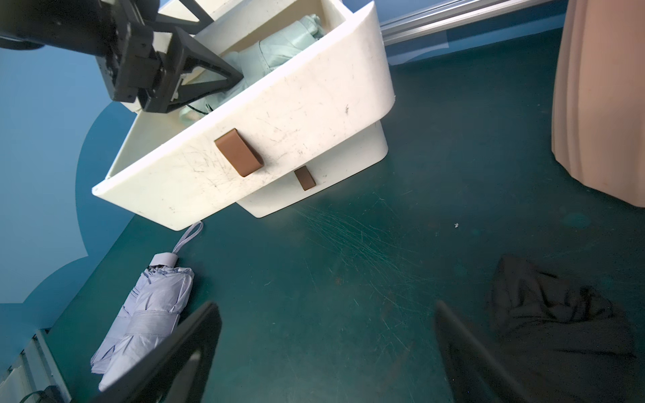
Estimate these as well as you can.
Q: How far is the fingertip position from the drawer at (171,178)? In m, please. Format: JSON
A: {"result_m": 0.183}
